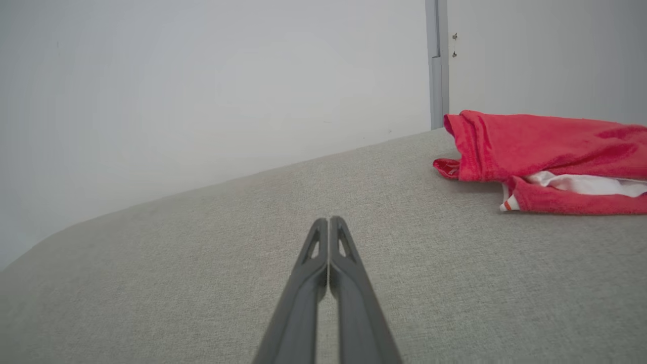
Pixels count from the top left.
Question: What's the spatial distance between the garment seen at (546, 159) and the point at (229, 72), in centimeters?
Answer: Around 57.5 cm.

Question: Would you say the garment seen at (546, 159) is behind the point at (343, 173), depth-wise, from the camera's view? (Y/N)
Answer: N

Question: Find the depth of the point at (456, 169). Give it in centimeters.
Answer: 29.6 cm, roughly.

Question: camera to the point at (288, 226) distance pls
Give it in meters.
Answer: Roughly 0.290 m.

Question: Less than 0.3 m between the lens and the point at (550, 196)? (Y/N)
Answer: Y

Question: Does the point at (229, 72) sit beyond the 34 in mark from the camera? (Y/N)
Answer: N

